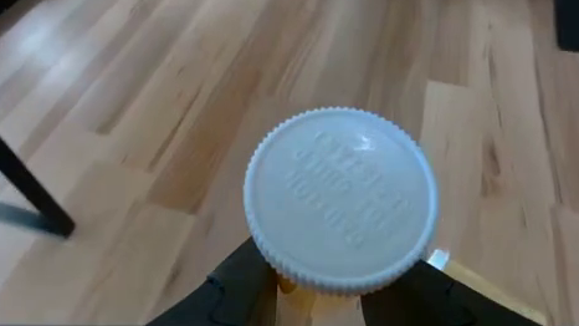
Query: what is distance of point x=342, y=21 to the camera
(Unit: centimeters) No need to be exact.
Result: 39 cm.
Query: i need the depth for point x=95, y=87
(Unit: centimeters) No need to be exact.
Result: 33 cm.
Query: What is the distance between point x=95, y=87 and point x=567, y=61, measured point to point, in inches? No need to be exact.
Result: 16 in.
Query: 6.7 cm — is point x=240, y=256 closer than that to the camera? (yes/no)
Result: No.
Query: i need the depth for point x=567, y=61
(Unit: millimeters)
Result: 354 mm.
